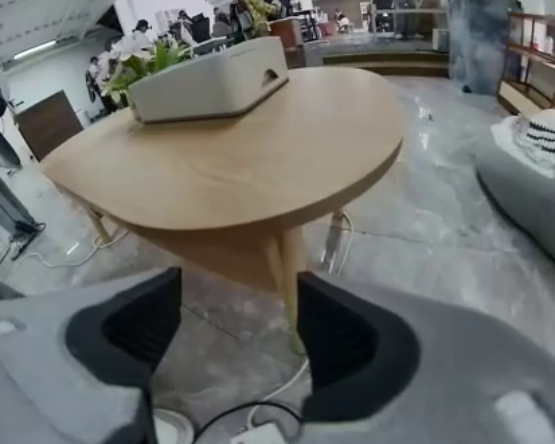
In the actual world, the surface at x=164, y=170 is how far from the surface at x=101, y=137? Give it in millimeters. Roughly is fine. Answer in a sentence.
Between the surface at x=164, y=170 and the surface at x=101, y=137, the distance is 391 mm.
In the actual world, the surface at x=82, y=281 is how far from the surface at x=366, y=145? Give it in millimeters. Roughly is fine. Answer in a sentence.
Between the surface at x=82, y=281 and the surface at x=366, y=145, the distance is 1000 mm.
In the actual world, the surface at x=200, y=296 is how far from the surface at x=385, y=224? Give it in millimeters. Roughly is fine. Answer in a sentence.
Between the surface at x=200, y=296 and the surface at x=385, y=224, the distance is 603 mm.
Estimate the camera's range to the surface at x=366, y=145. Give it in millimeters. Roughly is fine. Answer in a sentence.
Along the camera's viewing axis, the surface at x=366, y=145 is 152 mm out.
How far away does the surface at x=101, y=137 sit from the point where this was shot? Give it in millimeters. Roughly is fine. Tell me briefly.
The surface at x=101, y=137 is at a depth of 353 mm.
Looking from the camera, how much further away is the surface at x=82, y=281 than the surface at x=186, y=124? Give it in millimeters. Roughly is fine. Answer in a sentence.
The distance from the camera to the surface at x=82, y=281 exceeds that to the surface at x=186, y=124 by 332 mm.
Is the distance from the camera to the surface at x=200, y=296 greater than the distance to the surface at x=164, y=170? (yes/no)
Yes
